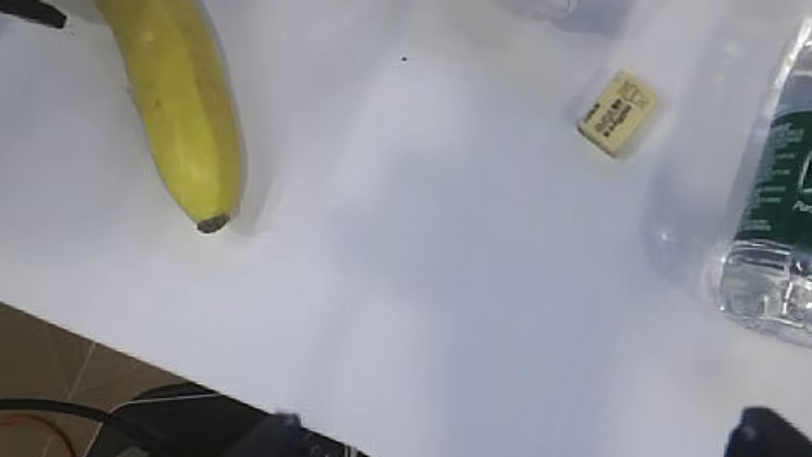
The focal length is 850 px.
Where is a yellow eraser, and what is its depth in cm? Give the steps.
Position in the image: (627, 102)
Opposite edges: (598, 144), (643, 83)
Apparent size = sqrt((643 - 598)^2 + (144 - 83)^2) = 76 px
Actual size ≈ 3.3 cm
Distance from the camera = focal length * actual size / apparent size = 850 * 3.3 / 76 = 36.9 cm
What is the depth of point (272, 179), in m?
0.390
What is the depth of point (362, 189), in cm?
38.6
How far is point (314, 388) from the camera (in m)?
0.373
